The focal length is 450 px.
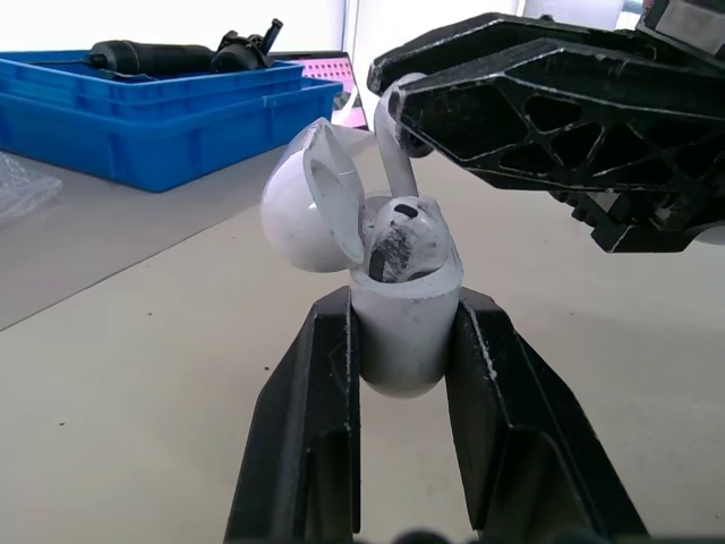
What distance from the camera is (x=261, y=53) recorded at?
51.9 cm

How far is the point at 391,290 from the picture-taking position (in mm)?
73

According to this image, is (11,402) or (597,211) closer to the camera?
(597,211)

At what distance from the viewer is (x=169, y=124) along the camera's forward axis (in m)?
0.34

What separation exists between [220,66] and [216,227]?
9.87 inches

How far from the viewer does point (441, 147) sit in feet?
0.26

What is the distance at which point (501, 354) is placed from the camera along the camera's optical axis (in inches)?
2.71

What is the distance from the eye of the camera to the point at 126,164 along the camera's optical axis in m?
0.35

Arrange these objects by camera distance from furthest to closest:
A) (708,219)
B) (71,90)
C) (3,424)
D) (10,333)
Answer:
(71,90) → (10,333) → (3,424) → (708,219)

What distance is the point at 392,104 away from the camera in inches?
2.96

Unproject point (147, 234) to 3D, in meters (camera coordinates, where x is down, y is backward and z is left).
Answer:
(-0.026, -0.305, 0.150)

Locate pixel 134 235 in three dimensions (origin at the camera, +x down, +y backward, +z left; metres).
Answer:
(-0.025, -0.302, 0.158)

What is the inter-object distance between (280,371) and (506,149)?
5.4 cm

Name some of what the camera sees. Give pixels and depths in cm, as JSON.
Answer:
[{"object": "white earbud case", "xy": [402, 339], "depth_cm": 7.6}]

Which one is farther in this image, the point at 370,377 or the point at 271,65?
the point at 271,65

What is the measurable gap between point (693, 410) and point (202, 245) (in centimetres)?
29.4

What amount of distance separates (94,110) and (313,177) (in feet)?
1.20

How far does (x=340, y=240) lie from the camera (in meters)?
0.07
